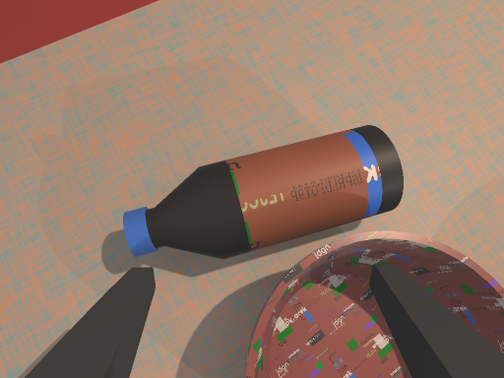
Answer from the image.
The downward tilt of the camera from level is 73 degrees.
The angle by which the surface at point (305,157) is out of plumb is 67 degrees.
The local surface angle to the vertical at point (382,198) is 39 degrees.
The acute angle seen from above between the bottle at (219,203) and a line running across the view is 16 degrees.
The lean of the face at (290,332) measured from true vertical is 90 degrees.
